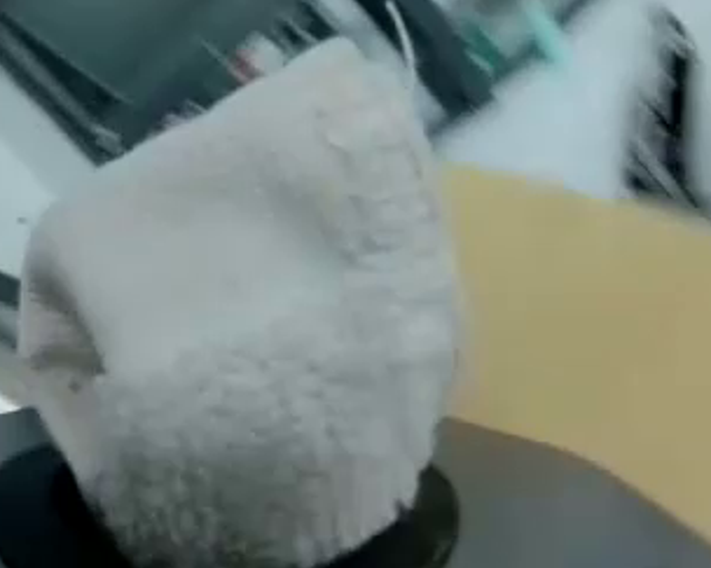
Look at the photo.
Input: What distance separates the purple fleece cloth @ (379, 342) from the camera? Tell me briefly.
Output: The camera can't see the purple fleece cloth from here.
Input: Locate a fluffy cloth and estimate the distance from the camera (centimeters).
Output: (249, 300), 4.6cm
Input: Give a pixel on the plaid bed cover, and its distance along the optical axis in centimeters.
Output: I don't see any plaid bed cover in this image.
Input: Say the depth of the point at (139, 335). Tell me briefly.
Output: 4.3cm or so.
